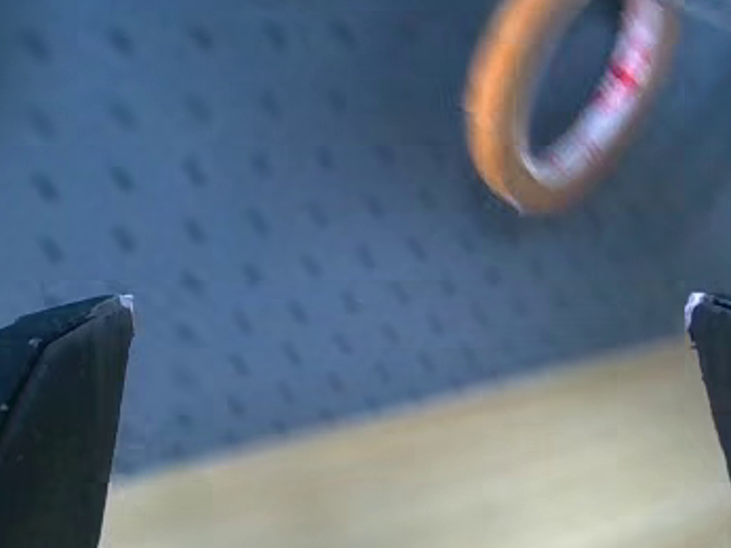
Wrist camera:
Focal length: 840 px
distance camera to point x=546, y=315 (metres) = 0.404
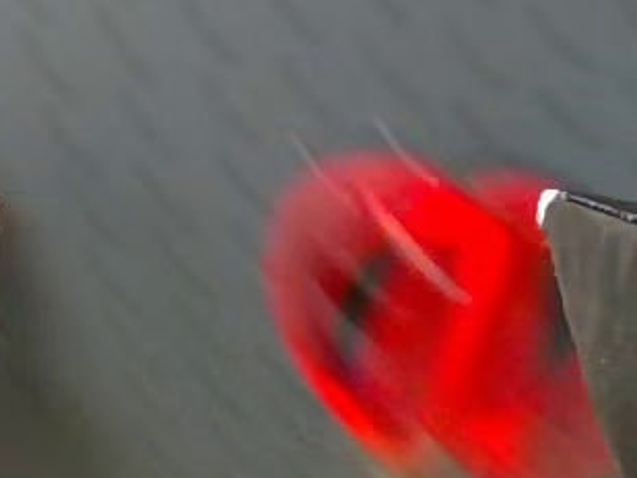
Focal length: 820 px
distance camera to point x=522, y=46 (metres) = 0.217
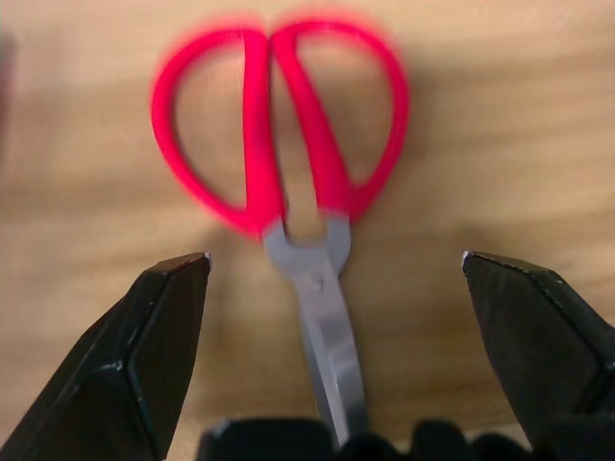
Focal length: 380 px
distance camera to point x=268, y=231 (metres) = 0.114
